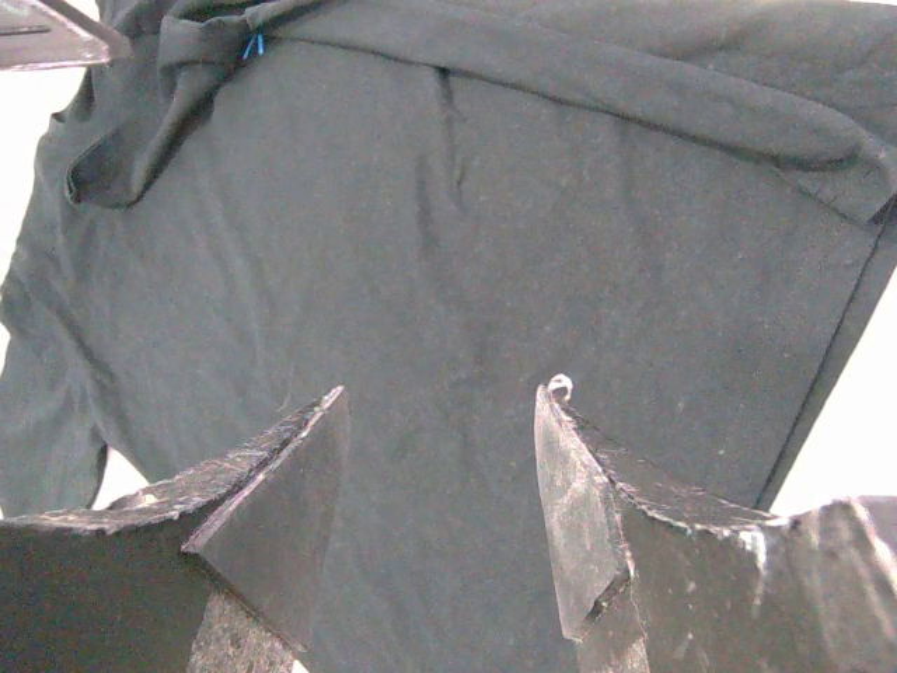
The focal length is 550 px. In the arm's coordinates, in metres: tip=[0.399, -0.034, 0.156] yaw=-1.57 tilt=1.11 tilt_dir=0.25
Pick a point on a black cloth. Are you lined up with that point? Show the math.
Black cloth: pixel (430, 206)
Spot straight below the gripper: (583, 415)
Gap right in the image ~ -0.087 m
Gap up in the image ~ 0.125 m
Image right, in the arm's axes = (cos(yaw), sin(yaw)) = (cos(-1.57), sin(-1.57)) = (0.001, -1.000)
Image up, in the arm's axes = (-sin(yaw), cos(yaw)) = (1.000, 0.001)
Move = gap right * image right + gap up * image up = -0.087 * (0.001, -1.000) + 0.125 * (1.000, 0.001) = (0.125, 0.087) m
New position = tip + move = (0.399, -0.034) + (0.125, 0.087) = (0.524, 0.053) m
Distance to move = sqrt(0.125**2 + 0.087**2) = 0.152 m
Lined up (within 0.02 m)? 0.152 >= 0.02, so no
